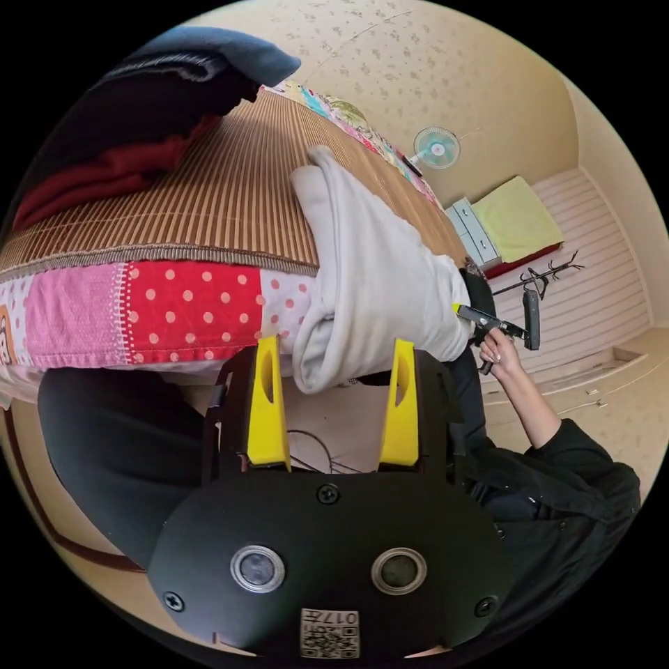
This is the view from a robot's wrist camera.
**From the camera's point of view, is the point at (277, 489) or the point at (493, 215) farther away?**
the point at (493, 215)

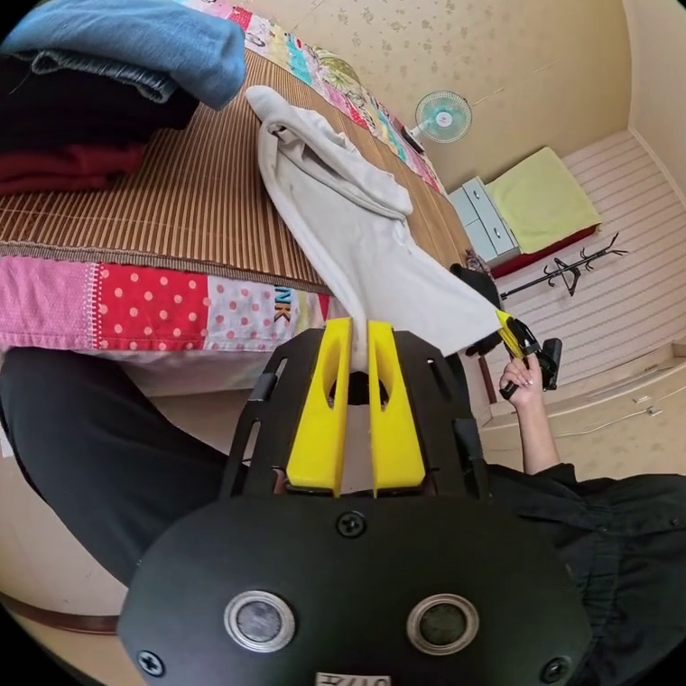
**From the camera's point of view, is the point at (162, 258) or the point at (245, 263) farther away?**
the point at (245, 263)

